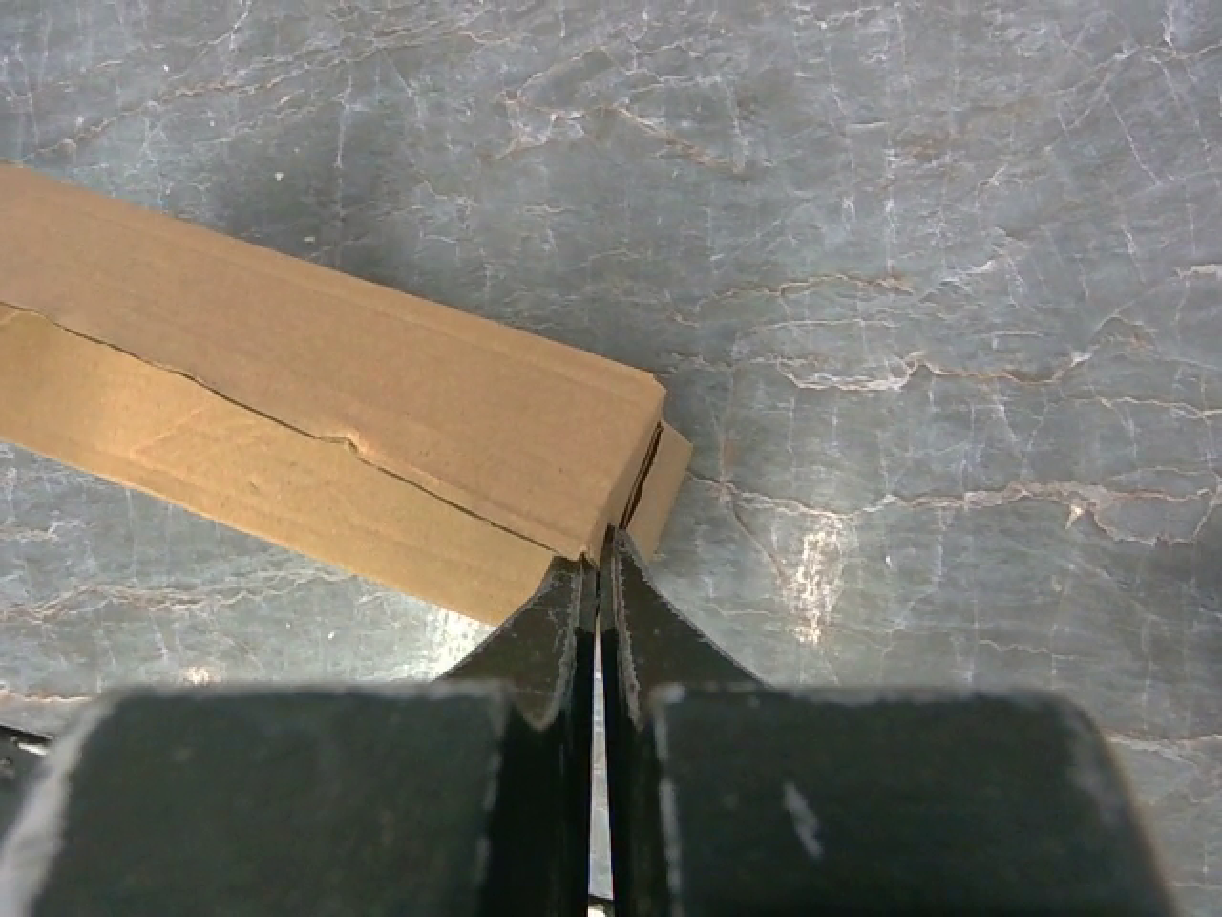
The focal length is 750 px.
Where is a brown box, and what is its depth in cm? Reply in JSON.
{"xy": [409, 440], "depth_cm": 15.1}
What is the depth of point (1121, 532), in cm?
21.8
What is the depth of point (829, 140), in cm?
23.3
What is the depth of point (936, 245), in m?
0.227
